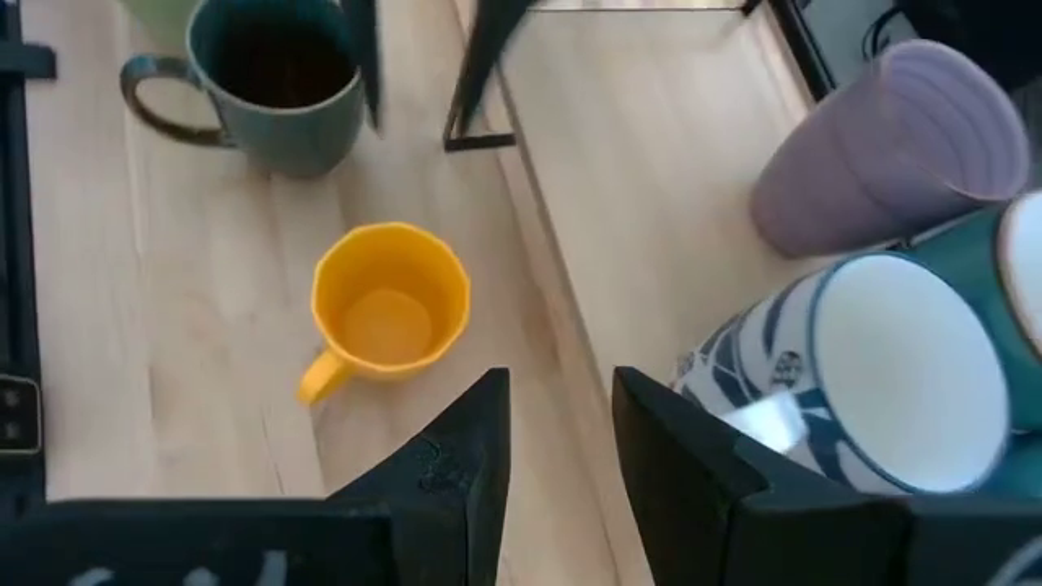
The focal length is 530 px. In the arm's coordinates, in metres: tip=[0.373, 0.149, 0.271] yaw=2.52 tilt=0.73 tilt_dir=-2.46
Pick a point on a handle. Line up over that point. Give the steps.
Handle: pixel (331, 371)
Where the gripper would land: (439, 451)
Gap right in the picture ≈ -0.068 m
Gap up in the picture ≈ 0.037 m
Picture right, in the arm's axes = (cos(yaw), sin(yaw)) = (cos(2.52), sin(2.52)) = (-0.813, 0.582)
Picture up, in the arm's axes = (-sin(yaw), cos(yaw)) = (-0.582, -0.813)
Move = gap right × picture right + gap up × picture up = -0.068 × (-0.813, 0.582) + 0.037 × (-0.582, -0.813) = (0.034, -0.070) m
Goal = tip + move = (0.373, 0.149) + (0.034, -0.070) = (0.407, 0.079) m
Length of the move = √(0.034² + (-0.070)²) = 0.078 m
Lined up before moving (within 0.02 m)? 0.078 ≥ 0.02, so no
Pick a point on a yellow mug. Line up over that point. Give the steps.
Yellow mug: pixel (393, 282)
Where the gripper would land: (439, 451)
Gap right in the picture ≈ -0.040 m
Gap up in the picture ≈ 0.115 m
Picture right, in the arm's axes = (cos(yaw), sin(yaw)) = (cos(2.52), sin(2.52)) = (-0.813, 0.582)
Picture up, in the arm's axes = (-sin(yaw), cos(yaw)) = (-0.582, -0.813)
Move = gap right × picture right + gap up × picture up = -0.040 × (-0.813, 0.582) + 0.115 × (-0.582, -0.813) = (-0.034, -0.117) m
Goal = tip + move = (0.373, 0.149) + (-0.034, -0.117) = (0.339, 0.032) m
Length of the move = √((-0.034)² + (-0.117)²) = 0.122 m
Lined up before moving (within 0.02 m)? 0.122 ≥ 0.02, so no
